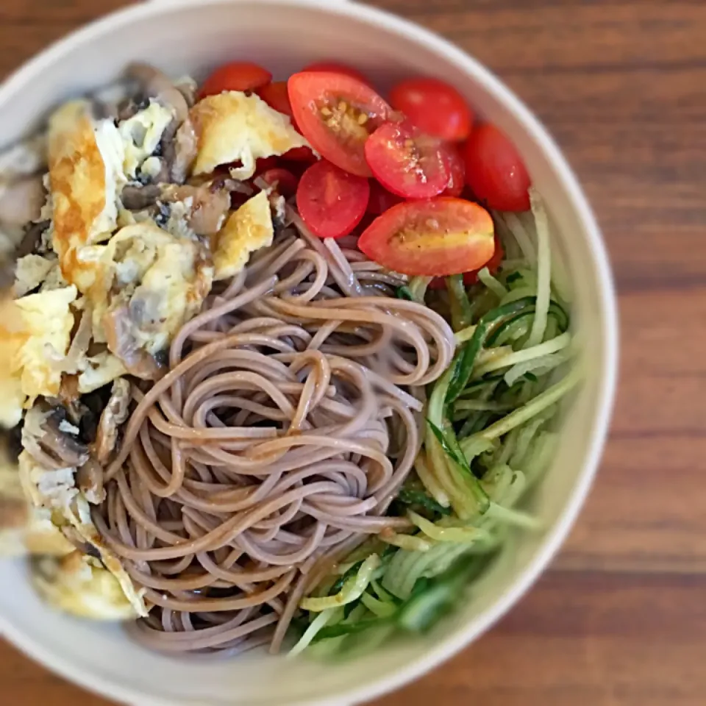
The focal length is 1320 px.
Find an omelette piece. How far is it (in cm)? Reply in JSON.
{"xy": [82, 187], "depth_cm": 30.1}
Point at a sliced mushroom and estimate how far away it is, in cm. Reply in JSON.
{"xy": [112, 421], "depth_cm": 30.6}
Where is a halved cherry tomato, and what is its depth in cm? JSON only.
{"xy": [430, 237], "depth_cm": 30.3}
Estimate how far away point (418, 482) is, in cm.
31.6
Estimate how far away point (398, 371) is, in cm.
31.3
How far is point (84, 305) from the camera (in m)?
0.304
